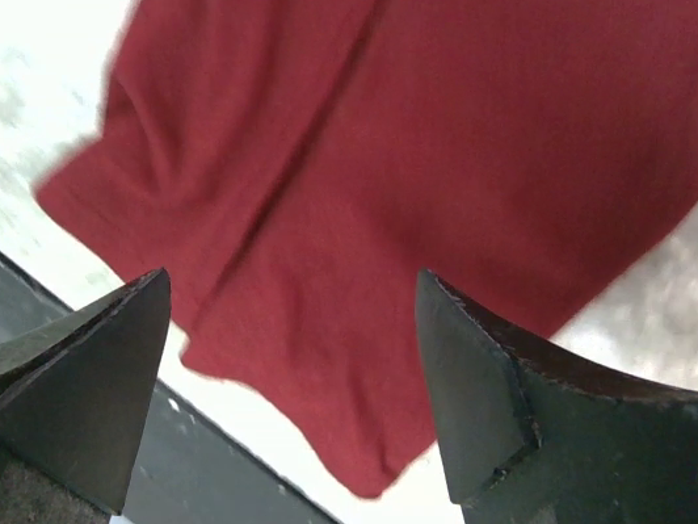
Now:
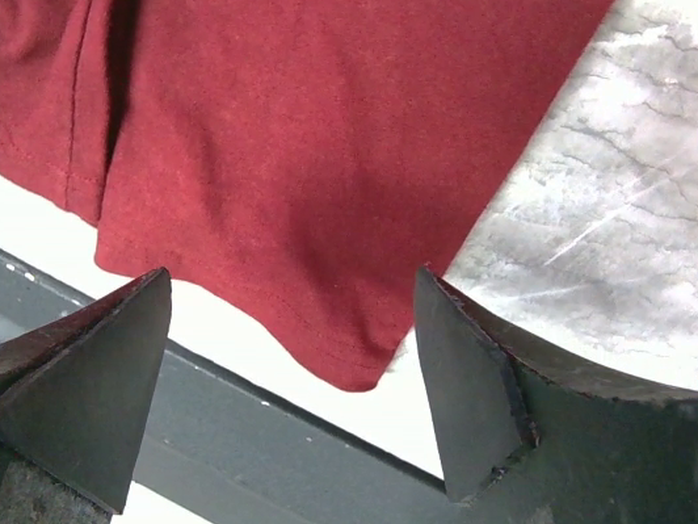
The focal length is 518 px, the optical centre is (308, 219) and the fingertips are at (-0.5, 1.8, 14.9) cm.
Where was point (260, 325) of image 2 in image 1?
[303, 436]
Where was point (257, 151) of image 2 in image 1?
[334, 313]
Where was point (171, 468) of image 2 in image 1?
out of view
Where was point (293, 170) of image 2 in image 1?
[358, 330]
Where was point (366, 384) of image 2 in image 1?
[375, 494]
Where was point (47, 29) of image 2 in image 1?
[199, 197]
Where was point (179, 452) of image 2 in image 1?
[194, 515]
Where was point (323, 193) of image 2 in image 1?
[376, 350]
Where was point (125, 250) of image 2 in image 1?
[209, 357]
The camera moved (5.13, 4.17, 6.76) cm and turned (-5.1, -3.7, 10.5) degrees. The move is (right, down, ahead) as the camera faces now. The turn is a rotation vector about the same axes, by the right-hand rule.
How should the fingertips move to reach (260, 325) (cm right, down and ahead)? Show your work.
Same point in image 1: (303, 436)
Lens distortion: small
With the camera's turn undone = (303, 436) rotated by (5.1, 3.7, -10.5) degrees = (370, 379)
Parallax in x = 370 − 260 = 110 px
Pixels from centre = 370 − 308 = 62 px
Depth = (focal length × move right − pixels from centre × move ahead) / parallax = (518 × 5.13 − 62 × 6.76) / 110 = (2657.34 − 419.12) / 110 = 2238.22 / 110 = 20.3 cm
Right of the camera = (x − centre x) × depth / focal length = (260 − 308) × 20.3 / 518 = -1.9 cm
Down from the camera = (y − centre y) × depth / focal length = (325 − 219) × 20.3 / 518 = 4.2 cm
Offset = (right, down, depth) − fingertips = (-1.9, 4.2, 20.3) − (-0.5, 1.8, 14.9) = (-1.4, 2.4, 5.4) cm
Between the fingers? no
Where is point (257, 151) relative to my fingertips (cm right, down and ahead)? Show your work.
Same point in image 1: (334, 313)
Lens distortion: small
With the camera's turn undone = (334, 313) rotated by (5.1, 3.7, -10.5) degrees = (379, 257)
Parallax in x = 379 − 257 = 122 px
Pixels from centre = 379 − 308 = 71 px
Depth = (focal length × move right − pixels from centre × move ahead) / parallax = (518 × 5.13 − 71 × 6.76) / 122 = (2657.34 − 479.96) / 122 = 2177.38 / 122 = 17.8 cm
Right of the camera = (x − centre x) × depth / focal length = (257 − 308) × 17.8 / 518 = -1.8 cm
Down from the camera = (y − centre y) × depth / focal length = (151 − 219) × 17.8 / 518 = -2.3 cm
Offset = (right, down, depth) − fingertips = (-1.8, -2.3, 17.8) − (-0.5, 1.8, 14.9) = (-1.3, -4.1, 2.9) cm
Between the fingers? no
